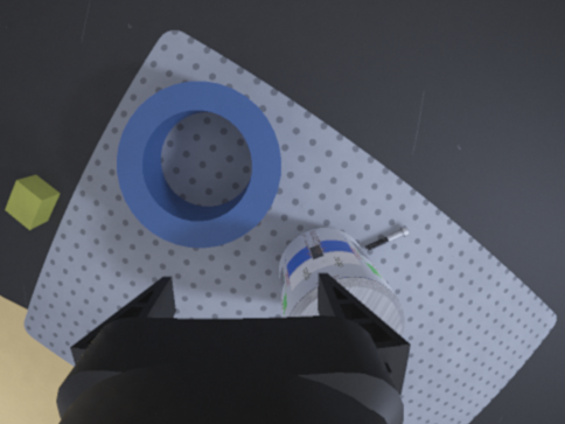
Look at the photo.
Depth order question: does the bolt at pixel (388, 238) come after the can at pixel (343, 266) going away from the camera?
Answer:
yes
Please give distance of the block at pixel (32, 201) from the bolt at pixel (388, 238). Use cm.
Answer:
about 30.1 cm
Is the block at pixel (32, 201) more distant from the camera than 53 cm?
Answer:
no
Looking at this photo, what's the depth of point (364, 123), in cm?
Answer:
about 28.8 cm
